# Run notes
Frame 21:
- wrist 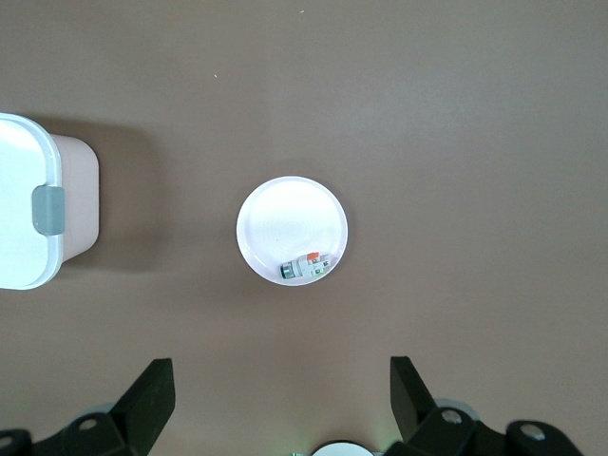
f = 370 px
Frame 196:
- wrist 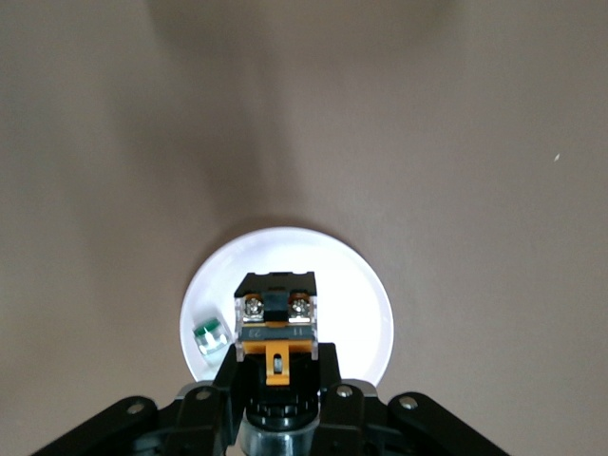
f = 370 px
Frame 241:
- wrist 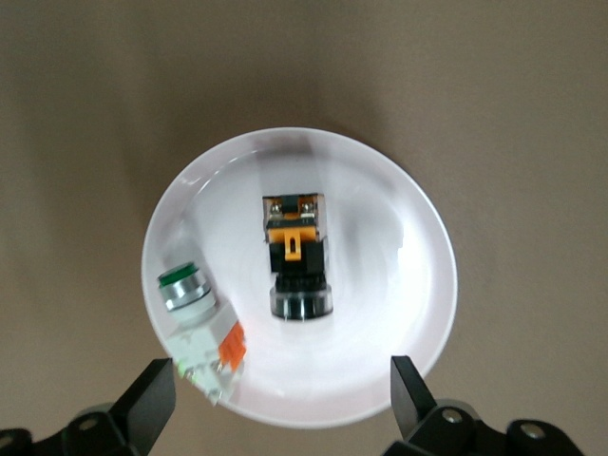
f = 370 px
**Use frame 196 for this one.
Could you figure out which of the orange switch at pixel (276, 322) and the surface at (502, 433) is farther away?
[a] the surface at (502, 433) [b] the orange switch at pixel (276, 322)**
[a]

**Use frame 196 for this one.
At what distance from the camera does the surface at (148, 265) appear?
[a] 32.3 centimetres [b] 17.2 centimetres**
[a]

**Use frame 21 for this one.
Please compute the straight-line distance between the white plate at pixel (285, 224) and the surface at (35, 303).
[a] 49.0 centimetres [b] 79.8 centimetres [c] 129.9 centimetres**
[a]

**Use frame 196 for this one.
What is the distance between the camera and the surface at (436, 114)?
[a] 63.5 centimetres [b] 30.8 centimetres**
[b]

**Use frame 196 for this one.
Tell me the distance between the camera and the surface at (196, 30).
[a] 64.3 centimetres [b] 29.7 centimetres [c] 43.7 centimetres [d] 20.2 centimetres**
[b]

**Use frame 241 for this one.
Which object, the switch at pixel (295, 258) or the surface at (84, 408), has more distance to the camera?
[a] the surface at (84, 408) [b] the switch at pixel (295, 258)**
[a]

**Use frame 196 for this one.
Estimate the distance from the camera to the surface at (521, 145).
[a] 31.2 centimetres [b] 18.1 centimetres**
[a]

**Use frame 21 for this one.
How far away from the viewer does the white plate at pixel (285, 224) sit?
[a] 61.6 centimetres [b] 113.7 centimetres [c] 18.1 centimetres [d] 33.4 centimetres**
[a]

